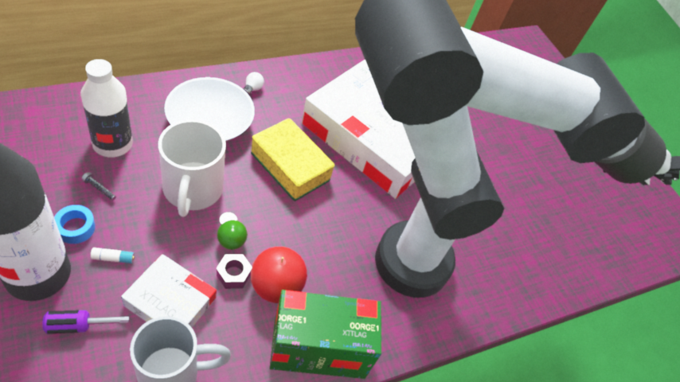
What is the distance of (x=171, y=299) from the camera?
700mm

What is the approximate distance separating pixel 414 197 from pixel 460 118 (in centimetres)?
37.3

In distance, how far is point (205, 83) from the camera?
917 millimetres

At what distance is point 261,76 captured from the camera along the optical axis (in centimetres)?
95.2

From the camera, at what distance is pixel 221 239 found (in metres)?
0.759

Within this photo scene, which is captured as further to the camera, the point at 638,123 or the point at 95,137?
the point at 95,137

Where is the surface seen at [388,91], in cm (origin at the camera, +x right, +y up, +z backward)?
(3.7, 7.6, -44.5)

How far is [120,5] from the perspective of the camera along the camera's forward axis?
1.068 metres

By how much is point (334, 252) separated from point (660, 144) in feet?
1.409

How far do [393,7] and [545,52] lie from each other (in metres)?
0.828

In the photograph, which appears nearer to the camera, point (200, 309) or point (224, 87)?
point (200, 309)

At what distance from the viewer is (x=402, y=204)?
0.884m

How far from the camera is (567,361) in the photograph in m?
1.830

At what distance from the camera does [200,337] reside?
70.6cm

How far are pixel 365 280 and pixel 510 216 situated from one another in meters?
0.269

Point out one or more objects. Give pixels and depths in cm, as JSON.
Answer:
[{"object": "ball", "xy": [232, 234], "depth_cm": 75.5}, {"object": "bottle", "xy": [106, 111], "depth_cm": 76.0}, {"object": "box", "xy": [169, 293], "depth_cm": 70.4}, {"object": "mug", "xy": [170, 353], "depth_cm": 68.4}]

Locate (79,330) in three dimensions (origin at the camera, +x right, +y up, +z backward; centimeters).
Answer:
(-29.9, -16.0, -66.8)

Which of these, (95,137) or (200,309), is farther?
(95,137)
